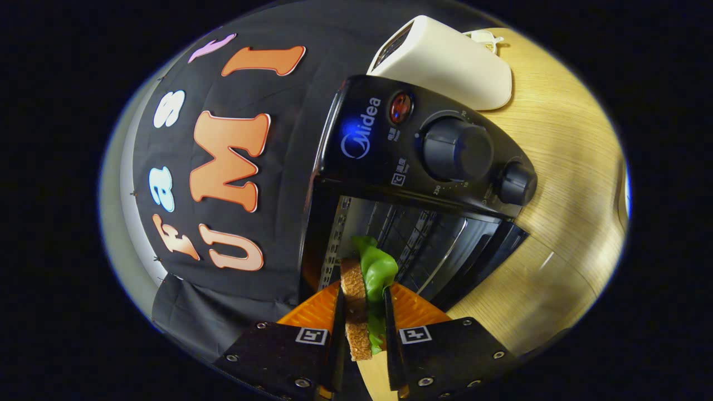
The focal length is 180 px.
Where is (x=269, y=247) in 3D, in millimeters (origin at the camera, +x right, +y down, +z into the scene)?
(-354, 175, 623)

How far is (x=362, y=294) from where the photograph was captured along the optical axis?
0.116 meters

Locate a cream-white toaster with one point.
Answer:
(445, 62)

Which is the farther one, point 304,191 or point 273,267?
point 273,267

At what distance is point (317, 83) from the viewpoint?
0.379 metres

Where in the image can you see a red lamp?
[400, 107]

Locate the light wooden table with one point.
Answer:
(562,167)

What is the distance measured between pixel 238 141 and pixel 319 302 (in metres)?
0.547

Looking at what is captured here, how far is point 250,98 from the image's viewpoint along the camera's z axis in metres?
0.357

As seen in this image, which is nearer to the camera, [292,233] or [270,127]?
[270,127]

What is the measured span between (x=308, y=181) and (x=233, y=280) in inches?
28.65

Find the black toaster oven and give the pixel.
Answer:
[423,167]

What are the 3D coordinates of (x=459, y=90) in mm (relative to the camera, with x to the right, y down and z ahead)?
(125, -172, 160)

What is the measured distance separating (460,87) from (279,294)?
3.573 feet

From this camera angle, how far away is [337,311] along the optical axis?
94 mm

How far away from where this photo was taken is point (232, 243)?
584mm

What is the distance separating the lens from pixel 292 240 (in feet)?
2.052

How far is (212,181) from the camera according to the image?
0.452 metres

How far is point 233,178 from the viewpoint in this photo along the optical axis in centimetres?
46.8

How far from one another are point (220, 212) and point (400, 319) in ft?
2.226

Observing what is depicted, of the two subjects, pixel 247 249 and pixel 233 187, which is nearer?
pixel 233 187
